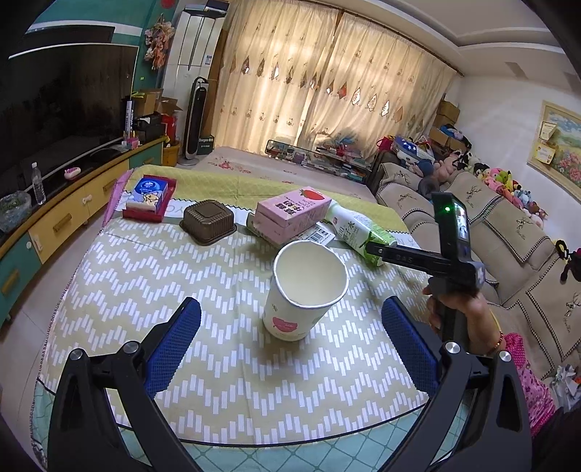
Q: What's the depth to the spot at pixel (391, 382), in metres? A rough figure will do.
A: 0.2m
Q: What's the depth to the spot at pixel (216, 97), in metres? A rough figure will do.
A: 2.3m
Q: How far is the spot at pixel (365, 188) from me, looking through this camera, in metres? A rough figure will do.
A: 2.4m
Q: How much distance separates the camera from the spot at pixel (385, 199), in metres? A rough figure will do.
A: 2.0m
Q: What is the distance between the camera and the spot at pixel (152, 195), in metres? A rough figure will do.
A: 0.3m
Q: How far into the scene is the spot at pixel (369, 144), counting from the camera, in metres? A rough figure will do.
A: 2.6m
